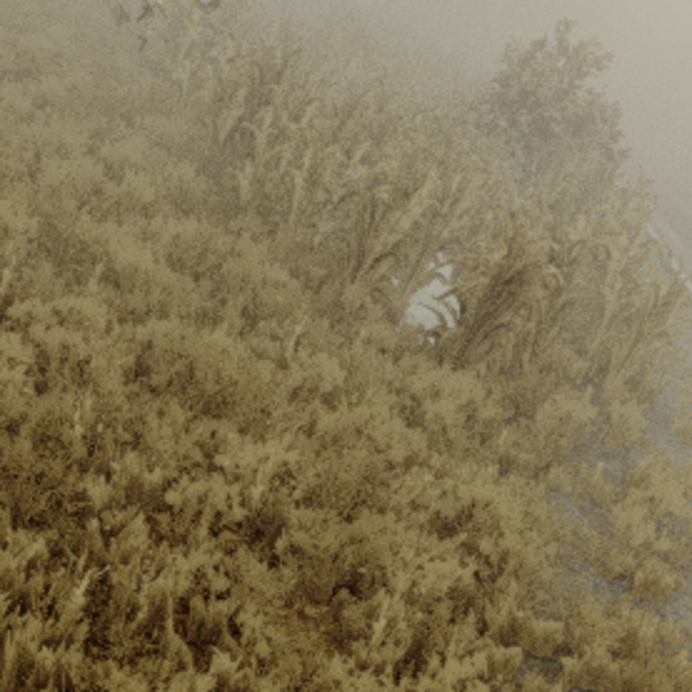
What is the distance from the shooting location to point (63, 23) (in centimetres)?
1521

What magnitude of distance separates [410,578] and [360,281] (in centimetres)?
454

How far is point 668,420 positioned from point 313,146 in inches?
211

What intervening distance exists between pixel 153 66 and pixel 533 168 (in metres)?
8.92

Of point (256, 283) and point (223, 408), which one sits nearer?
point (223, 408)

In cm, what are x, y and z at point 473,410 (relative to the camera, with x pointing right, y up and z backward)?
(124, -69, -794)

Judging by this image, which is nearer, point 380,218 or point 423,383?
point 423,383

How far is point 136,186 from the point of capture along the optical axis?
892 cm

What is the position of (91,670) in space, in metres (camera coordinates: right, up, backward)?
(-1.19, -1.51, -3.46)

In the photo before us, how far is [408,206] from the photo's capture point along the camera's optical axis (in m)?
9.09

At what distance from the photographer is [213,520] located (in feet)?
15.4

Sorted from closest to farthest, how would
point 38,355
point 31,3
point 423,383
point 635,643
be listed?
point 635,643 → point 38,355 → point 423,383 → point 31,3

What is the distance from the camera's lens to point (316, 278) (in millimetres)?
9308

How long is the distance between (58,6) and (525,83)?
9.88 meters

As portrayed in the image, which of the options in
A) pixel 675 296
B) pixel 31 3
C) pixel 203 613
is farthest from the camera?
pixel 31 3

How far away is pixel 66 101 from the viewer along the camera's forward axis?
11248 millimetres

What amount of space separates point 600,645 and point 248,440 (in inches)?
104

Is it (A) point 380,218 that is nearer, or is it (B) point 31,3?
(A) point 380,218

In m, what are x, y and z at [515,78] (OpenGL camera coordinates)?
(3.45, 5.34, -17.86)

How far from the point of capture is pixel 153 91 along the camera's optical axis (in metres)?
13.9

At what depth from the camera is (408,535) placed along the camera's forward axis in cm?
515

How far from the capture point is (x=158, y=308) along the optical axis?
674 cm

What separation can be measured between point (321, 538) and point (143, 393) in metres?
1.99
